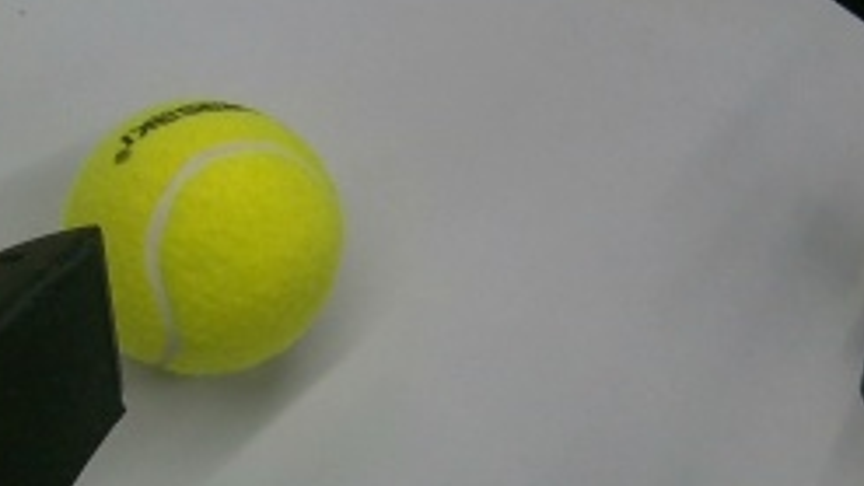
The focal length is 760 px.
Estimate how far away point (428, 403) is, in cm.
22.1
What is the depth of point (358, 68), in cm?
28.8
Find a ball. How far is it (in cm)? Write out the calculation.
Pixel: (211, 239)
Opposite edges: (155, 110), (271, 357)
Span in the image = √((271 − 155)² + (357 − 110)²) = 273 px
Physical span ≈ 6.3 cm
Depth = focal length × physical span ÷ span in the image = 760 × 6.3 ÷ 273 = 17.5 cm
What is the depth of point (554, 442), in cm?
22.6
